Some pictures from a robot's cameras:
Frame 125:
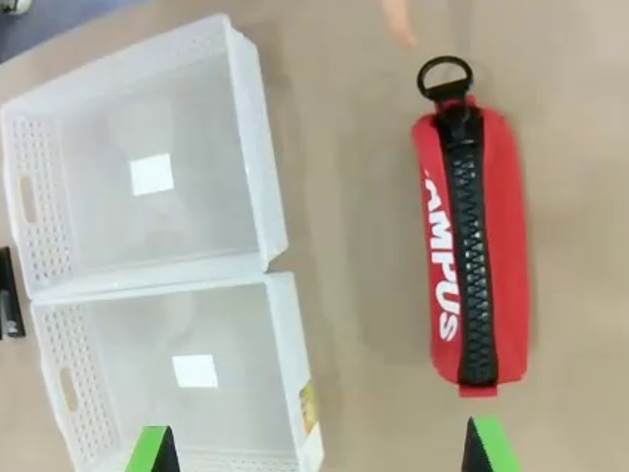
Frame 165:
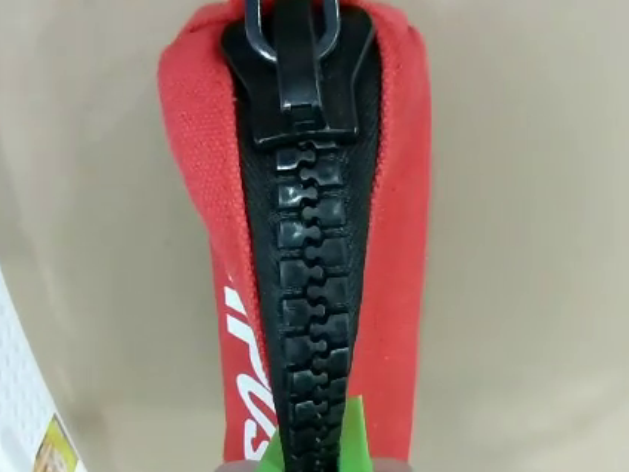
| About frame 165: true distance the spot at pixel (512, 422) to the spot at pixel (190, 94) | 26 cm |
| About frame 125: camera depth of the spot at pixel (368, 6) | 44 cm |
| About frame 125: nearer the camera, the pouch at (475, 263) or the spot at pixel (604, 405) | The pouch at (475, 263) |
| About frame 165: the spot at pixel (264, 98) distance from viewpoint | 10 cm |
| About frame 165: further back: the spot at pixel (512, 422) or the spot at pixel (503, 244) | The spot at pixel (512, 422) |
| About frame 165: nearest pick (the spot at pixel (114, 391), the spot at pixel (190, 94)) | The spot at pixel (190, 94) |
